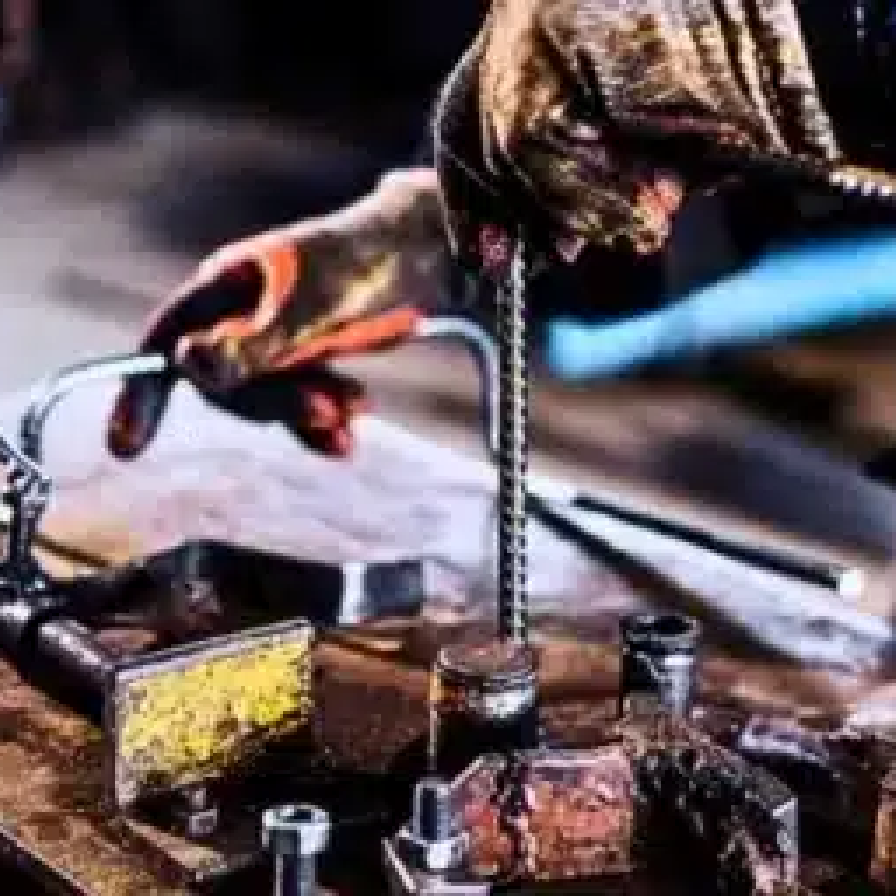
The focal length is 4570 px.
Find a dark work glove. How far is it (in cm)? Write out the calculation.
Pixel: (295, 316)
Endpoints: (110, 442), (439, 222)
Size in pixels = √((439 − 110)² + (442 − 222)²) = 396 px
True size ≈ 18.9 cm
Distance from the camera = focal length × true size ÷ size in pixels = 4570 × 18.9 ÷ 396 = 218.1 cm
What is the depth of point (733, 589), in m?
2.029
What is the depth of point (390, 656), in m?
1.919
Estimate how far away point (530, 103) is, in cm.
171.2
